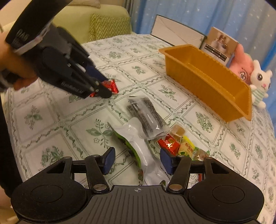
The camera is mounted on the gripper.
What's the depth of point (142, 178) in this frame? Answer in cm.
15 cm
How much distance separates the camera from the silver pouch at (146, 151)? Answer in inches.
6 in
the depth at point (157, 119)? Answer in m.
0.20 m
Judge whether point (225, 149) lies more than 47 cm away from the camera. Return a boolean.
false
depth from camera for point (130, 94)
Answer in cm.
25 cm
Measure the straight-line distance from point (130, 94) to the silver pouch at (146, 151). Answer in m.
0.13 m
